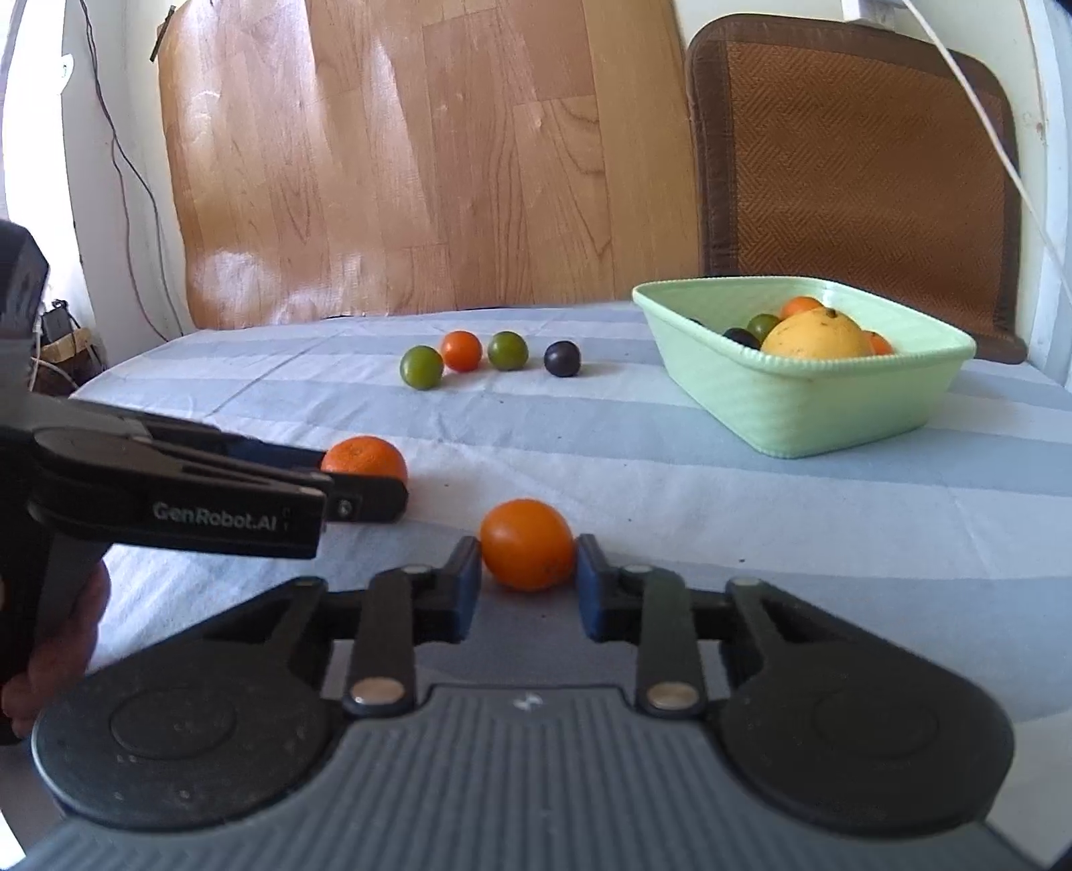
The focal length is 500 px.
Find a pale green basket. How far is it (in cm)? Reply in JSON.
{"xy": [787, 407], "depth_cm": 19.0}
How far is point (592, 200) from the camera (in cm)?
46.8
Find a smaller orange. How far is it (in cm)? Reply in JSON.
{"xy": [459, 349], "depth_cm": 34.2}
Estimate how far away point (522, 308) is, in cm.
53.5
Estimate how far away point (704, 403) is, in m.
0.258
